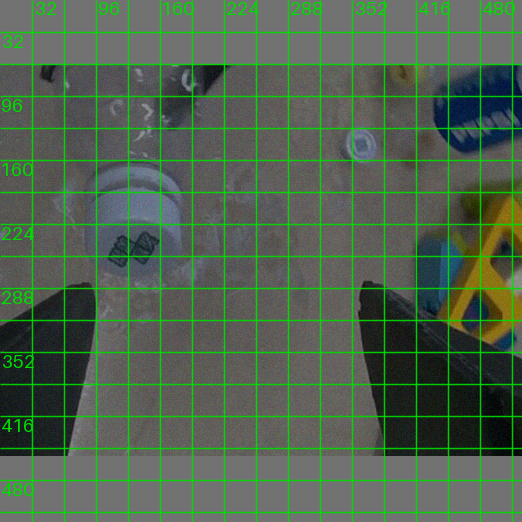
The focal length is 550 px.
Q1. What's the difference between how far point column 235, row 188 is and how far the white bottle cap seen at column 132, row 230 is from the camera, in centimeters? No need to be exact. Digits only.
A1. 25

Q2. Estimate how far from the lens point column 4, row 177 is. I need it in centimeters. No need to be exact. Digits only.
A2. 34

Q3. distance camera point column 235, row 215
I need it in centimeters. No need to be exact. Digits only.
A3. 41

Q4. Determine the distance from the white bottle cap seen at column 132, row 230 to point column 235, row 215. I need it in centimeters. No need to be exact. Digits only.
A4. 25

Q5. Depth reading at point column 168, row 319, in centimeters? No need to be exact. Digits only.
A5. 39

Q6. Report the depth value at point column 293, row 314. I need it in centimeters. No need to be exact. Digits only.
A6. 43

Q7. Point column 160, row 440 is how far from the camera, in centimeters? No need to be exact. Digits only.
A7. 38

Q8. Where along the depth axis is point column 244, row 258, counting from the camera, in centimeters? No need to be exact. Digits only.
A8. 41

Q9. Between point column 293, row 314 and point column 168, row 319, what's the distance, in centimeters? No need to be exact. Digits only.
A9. 10

